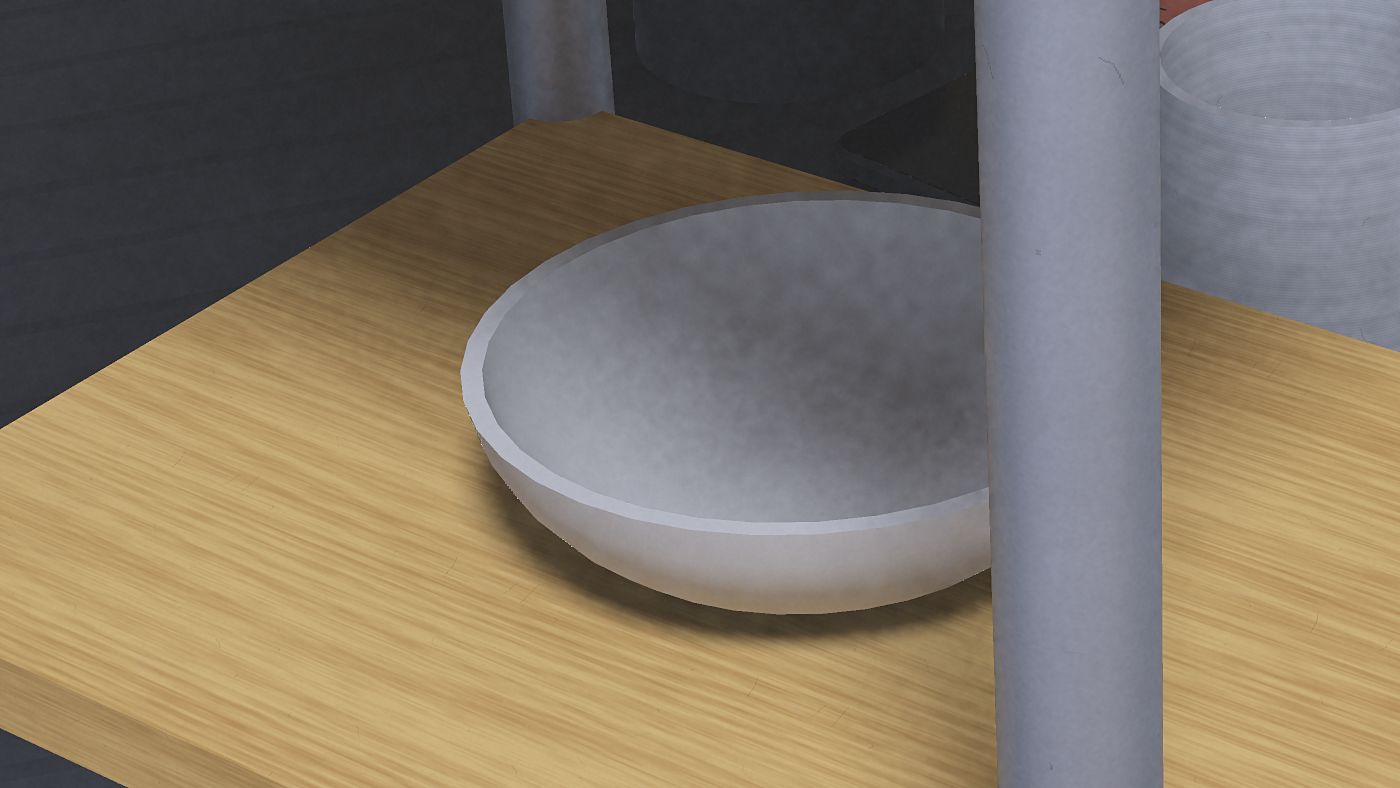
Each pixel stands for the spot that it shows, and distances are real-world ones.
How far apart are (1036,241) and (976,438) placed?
0.636 feet

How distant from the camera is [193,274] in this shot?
1.049m

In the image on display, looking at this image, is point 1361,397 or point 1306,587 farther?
point 1361,397

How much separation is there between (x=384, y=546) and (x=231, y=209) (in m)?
0.514

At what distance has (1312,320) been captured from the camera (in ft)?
2.834

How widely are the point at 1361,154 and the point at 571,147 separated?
228mm

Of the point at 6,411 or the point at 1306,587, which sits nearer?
the point at 1306,587

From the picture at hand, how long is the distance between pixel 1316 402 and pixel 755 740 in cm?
11.5

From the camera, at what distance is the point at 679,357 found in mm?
596

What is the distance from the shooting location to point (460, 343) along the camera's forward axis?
2.053ft

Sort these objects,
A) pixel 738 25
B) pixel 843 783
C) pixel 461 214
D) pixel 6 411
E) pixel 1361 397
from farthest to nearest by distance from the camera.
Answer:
pixel 738 25 → pixel 6 411 → pixel 461 214 → pixel 1361 397 → pixel 843 783

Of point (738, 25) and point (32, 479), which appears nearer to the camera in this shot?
point (32, 479)

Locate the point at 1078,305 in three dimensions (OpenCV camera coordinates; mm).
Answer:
(37, -9, 392)

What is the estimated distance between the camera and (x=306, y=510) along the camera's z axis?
0.586m

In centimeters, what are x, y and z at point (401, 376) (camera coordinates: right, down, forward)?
(-4.5, -0.3, 61.8)

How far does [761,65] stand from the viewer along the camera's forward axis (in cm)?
110.9

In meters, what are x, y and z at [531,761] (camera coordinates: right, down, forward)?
(-0.022, 0.048, 0.528)

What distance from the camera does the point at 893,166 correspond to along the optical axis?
3.475 ft

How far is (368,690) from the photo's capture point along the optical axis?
0.545 metres

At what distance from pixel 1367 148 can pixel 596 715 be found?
0.356m

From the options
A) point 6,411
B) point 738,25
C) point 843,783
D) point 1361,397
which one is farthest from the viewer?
point 738,25

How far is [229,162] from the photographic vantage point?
1104mm
